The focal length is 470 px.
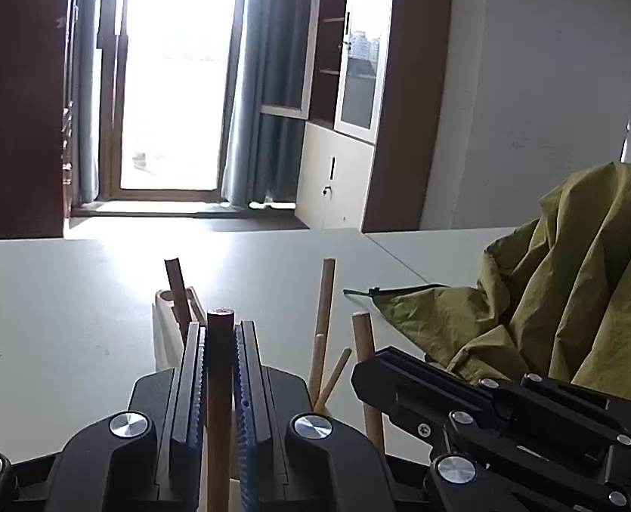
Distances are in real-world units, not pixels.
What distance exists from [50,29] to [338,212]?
182.6cm

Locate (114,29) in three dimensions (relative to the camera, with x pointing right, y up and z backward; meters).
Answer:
(-1.323, 1.563, -2.688)

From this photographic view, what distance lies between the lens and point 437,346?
638mm

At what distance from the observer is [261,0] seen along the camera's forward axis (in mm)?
2815

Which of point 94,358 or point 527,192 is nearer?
point 94,358

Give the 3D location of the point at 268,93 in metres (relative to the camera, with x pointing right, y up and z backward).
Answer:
(-0.301, 1.130, -3.089)

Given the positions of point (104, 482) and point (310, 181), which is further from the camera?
point (310, 181)

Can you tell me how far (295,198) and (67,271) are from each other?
2.674m

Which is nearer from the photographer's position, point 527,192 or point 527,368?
point 527,368

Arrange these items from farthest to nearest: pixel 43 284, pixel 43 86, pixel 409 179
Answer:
pixel 409 179 > pixel 43 86 > pixel 43 284

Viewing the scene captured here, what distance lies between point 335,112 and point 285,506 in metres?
2.804

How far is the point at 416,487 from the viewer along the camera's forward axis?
0.078 m

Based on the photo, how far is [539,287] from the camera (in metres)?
0.573

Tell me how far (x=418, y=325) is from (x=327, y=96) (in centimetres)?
240.1

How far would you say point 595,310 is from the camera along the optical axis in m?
0.504

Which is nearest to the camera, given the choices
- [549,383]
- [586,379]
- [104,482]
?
[104,482]

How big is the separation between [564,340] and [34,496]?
22.41 inches

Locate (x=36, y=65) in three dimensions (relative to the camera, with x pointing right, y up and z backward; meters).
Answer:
(-1.232, 0.869, -1.695)

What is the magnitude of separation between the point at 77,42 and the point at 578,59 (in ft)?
10.445

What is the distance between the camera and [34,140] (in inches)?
72.50

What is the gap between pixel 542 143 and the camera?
8.031 ft

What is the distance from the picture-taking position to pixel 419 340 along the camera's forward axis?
652 millimetres

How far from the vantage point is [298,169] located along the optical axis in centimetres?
320.6
